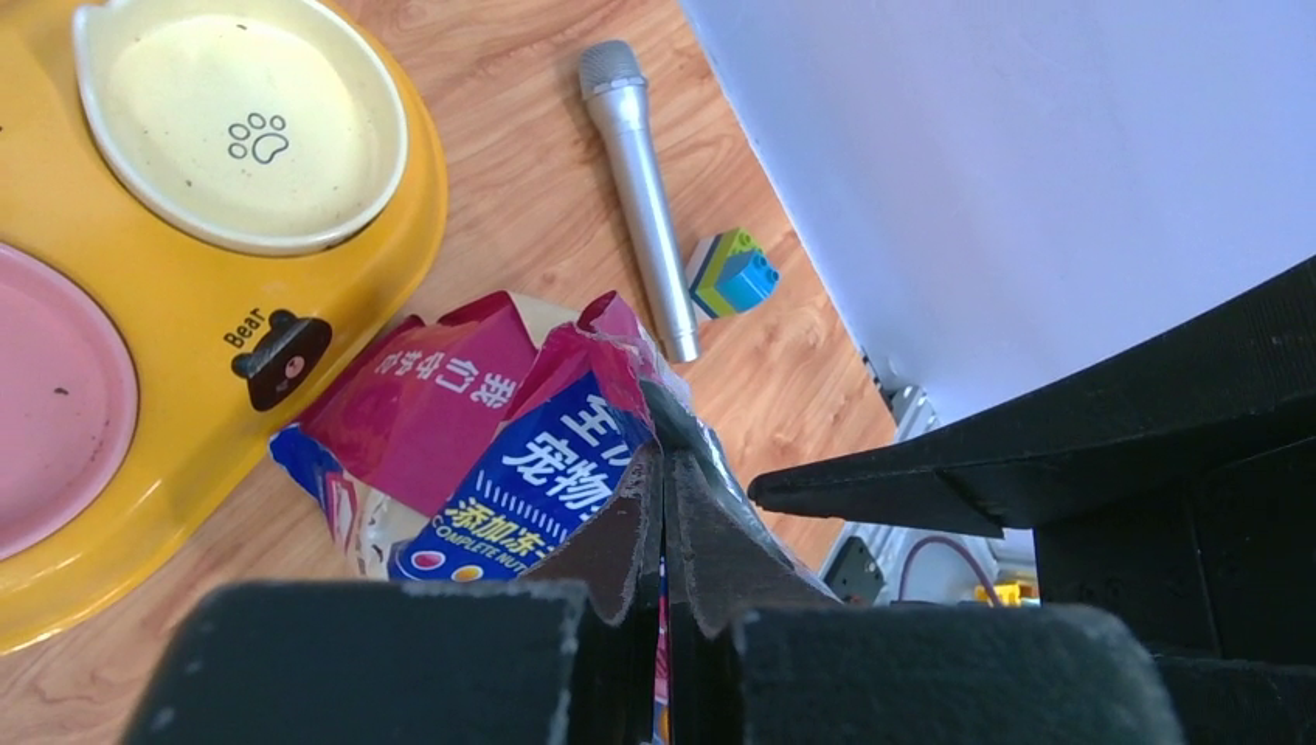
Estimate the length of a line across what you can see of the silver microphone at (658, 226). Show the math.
True size: about 23.0 cm
Edge pixels: (600, 43), (699, 354)
Apparent size = sqrt((699 - 600)^2 + (354 - 43)^2) = 326 px
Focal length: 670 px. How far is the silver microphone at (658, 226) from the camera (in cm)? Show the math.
Distance = focal length * true size / apparent size = 670 * 23.0 / 326 = 47.3 cm
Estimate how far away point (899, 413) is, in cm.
76.5
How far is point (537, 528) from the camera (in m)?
0.225
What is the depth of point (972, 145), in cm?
57.5
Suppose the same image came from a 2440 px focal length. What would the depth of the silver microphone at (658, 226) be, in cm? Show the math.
Distance = focal length * true size / apparent size = 2440 * 23.0 / 326 = 172.1 cm
